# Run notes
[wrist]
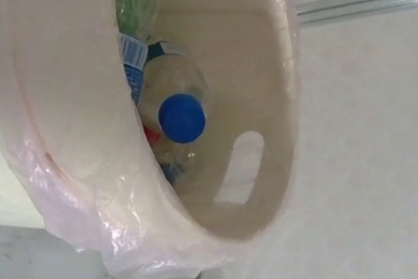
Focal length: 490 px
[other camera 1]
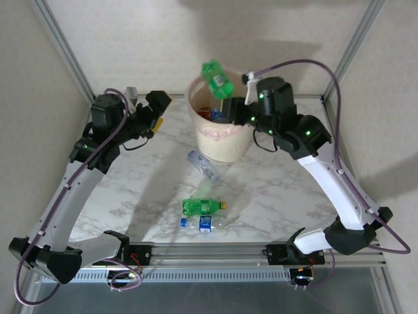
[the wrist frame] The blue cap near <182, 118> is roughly 3.1 cm across.
